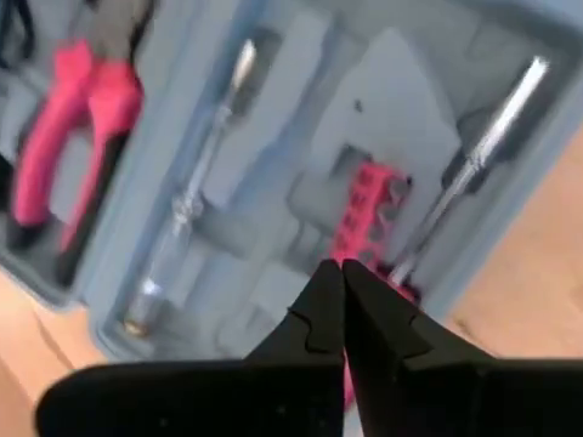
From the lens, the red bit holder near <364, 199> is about 15.0 cm away.
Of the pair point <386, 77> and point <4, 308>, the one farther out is point <4, 308>.
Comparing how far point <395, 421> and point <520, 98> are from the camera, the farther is point <520, 98>.
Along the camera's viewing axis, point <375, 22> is 14.8 cm out.
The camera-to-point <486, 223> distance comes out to 13.8 cm.
